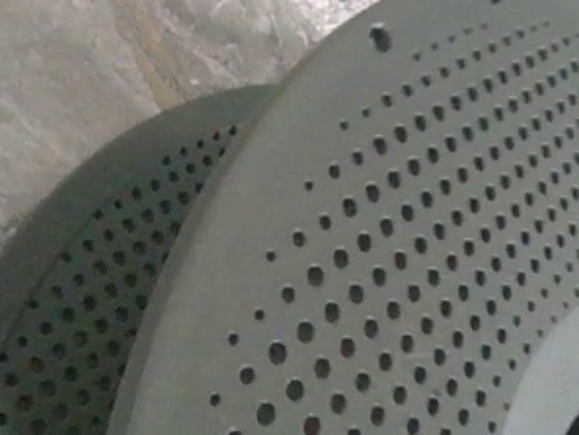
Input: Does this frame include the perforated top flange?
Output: yes
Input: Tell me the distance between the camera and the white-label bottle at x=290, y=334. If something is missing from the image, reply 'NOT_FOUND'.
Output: NOT_FOUND
